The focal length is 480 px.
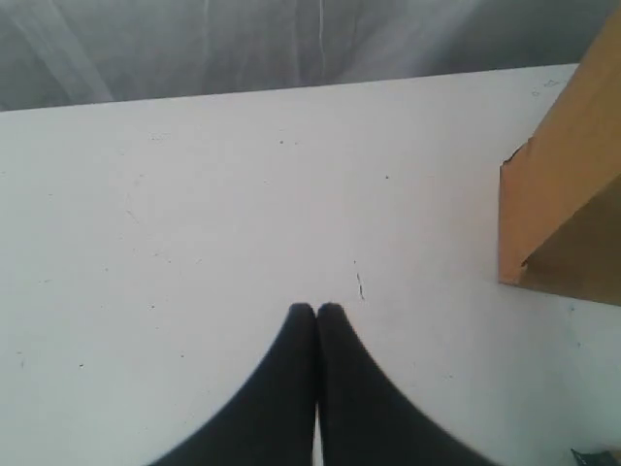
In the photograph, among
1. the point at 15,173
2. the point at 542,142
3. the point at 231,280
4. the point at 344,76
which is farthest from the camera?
the point at 344,76

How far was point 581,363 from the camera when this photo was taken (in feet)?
1.550

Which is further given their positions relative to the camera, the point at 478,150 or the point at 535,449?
the point at 478,150

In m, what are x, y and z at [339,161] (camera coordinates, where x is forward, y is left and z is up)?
(0.564, -0.036, 0.059)

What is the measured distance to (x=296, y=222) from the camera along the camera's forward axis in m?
0.529

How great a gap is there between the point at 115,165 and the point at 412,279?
0.358m

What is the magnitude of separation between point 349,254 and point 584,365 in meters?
0.252

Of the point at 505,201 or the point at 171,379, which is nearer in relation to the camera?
the point at 171,379

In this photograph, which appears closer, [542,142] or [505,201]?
[542,142]

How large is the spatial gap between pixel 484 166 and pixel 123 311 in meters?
0.430

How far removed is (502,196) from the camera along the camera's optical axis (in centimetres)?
52.9

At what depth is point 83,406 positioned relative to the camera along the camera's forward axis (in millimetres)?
445

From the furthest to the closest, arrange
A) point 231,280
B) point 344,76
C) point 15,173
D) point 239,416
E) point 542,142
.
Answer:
point 344,76
point 15,173
point 231,280
point 542,142
point 239,416

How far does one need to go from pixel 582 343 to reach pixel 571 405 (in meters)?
0.062

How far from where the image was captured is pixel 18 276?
49.5 centimetres

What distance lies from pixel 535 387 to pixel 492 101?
34.1cm

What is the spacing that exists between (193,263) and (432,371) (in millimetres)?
265

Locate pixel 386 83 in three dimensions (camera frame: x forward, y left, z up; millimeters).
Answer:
(617, -100, 165)

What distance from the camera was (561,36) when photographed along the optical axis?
686mm

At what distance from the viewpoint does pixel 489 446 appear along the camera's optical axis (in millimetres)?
440

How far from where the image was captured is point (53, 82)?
2.287 feet

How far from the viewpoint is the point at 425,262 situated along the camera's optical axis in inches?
20.21

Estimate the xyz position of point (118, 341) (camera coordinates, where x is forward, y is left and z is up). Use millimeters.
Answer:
(471, 186, -127)
